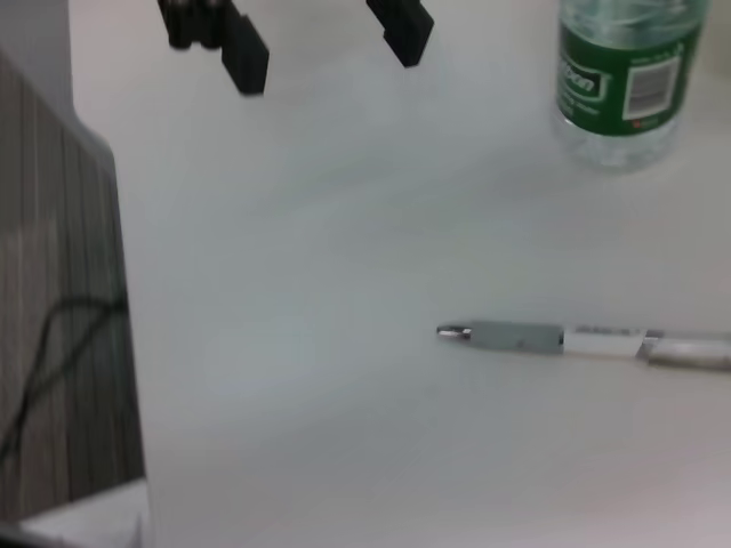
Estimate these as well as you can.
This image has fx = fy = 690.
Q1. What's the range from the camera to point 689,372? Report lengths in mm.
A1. 291

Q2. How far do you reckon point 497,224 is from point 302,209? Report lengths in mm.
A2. 107

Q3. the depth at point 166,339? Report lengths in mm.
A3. 357

